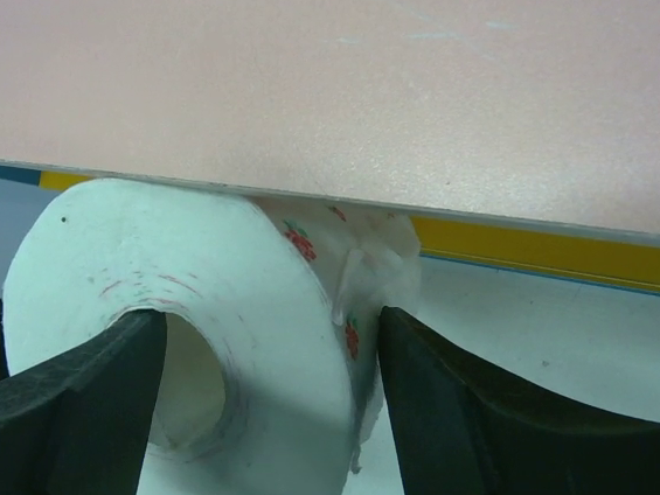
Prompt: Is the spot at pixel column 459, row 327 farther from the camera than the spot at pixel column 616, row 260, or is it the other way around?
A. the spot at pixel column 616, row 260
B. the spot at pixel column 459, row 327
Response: B.

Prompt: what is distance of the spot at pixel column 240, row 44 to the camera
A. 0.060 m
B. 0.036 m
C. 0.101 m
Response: C.

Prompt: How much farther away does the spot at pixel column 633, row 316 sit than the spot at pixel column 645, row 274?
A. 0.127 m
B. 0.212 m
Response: A.

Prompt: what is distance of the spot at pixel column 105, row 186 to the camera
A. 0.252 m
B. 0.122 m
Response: B.

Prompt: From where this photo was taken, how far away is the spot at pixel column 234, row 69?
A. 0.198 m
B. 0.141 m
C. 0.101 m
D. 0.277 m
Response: C.

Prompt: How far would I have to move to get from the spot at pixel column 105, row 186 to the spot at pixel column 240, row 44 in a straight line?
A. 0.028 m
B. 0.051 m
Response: B.

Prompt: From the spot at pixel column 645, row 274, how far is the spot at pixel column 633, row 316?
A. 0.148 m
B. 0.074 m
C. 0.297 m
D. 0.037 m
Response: A.

